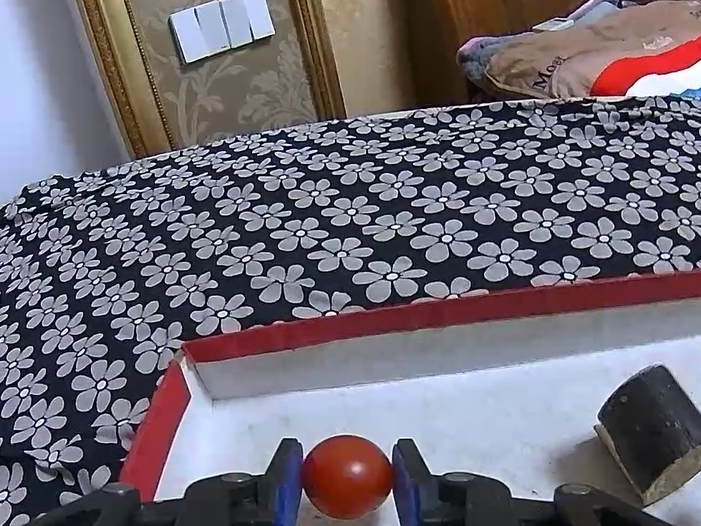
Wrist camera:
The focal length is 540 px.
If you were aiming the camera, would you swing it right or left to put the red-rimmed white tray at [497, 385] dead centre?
Right
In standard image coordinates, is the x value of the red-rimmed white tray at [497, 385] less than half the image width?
No
